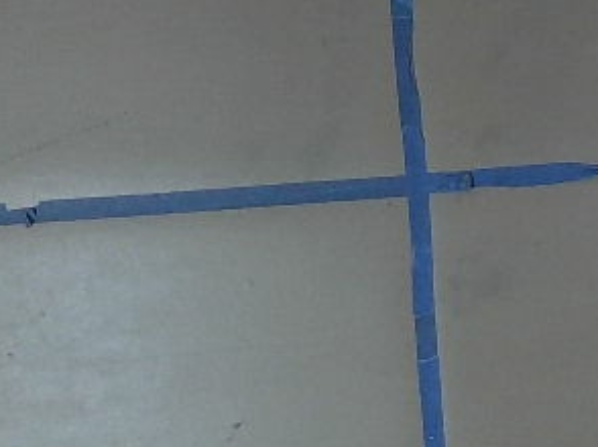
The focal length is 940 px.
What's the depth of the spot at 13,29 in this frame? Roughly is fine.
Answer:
approx. 451 mm
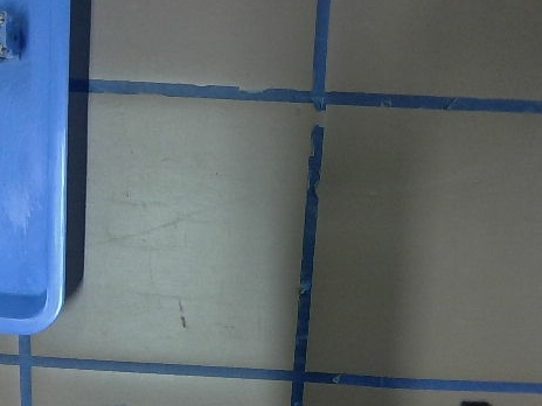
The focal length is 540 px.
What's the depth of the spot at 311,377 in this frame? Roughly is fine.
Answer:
approx. 472 mm
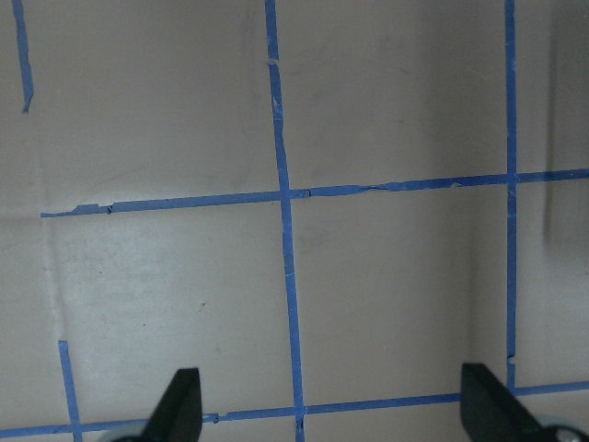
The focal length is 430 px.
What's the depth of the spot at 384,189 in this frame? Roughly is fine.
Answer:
approx. 442 mm
